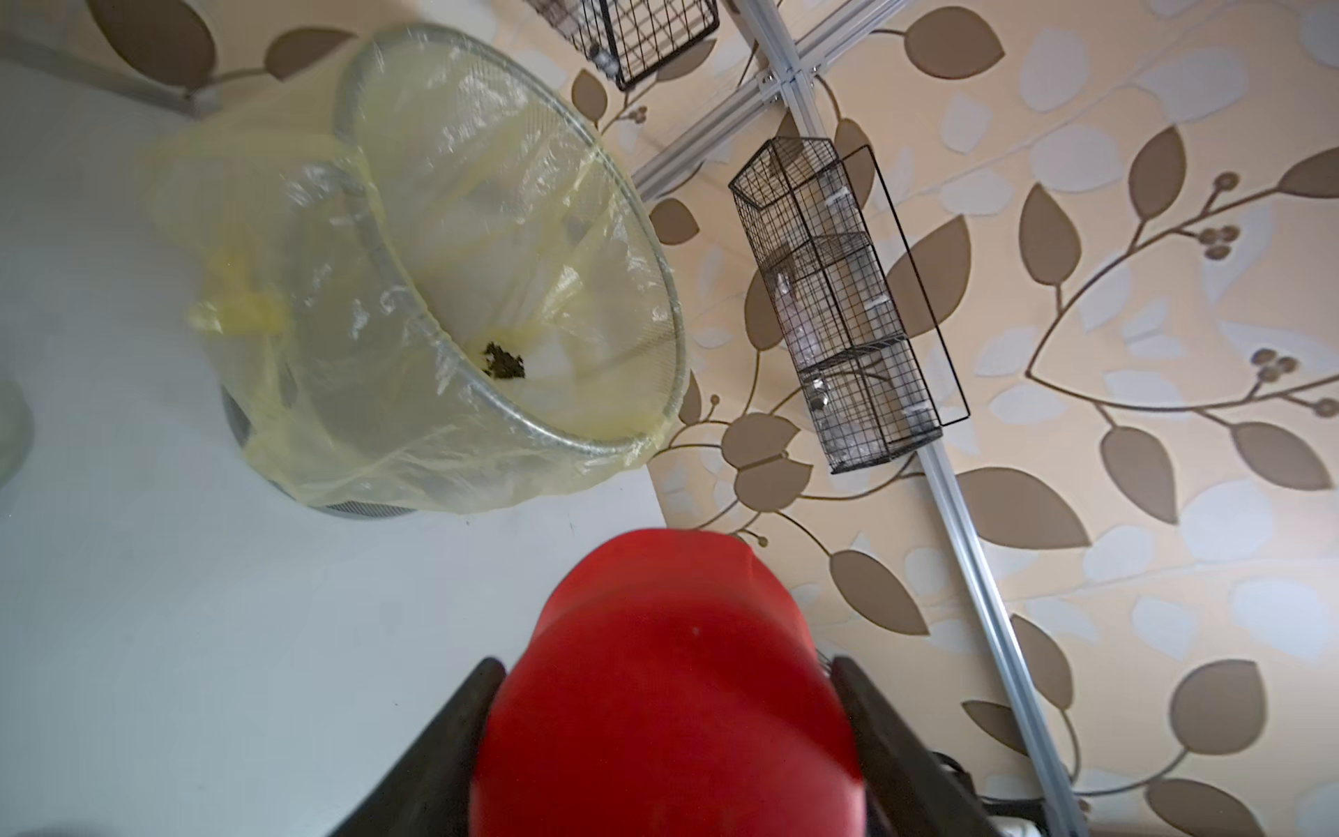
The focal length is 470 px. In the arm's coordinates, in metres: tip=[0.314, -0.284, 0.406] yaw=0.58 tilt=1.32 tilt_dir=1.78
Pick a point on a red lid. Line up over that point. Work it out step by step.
Red lid: pixel (666, 688)
Spot straight below the gripper: (669, 683)
Offset right in the image ≈ -0.021 m
Offset up in the image ≈ -0.004 m
Image right, in the arm's axes = (cos(yaw), sin(yaw)) = (cos(0.58), sin(0.58)) = (0.836, 0.548)
Image up, in the arm's axes = (-sin(yaw), cos(yaw)) = (-0.548, 0.836)
Move = offset right * image right + offset up * image up = -0.021 * (0.836, 0.548) + (-0.004) * (-0.548, 0.836) = (-0.015, -0.015) m
Goal = tip + move = (0.314, -0.284) + (-0.015, -0.015) = (0.299, -0.299) m
Length of the move = sqrt((-0.015)^2 + (-0.015)^2) = 0.021 m
Lined up before moving (within 0.02 m)? 0.021 >= 0.02, so no
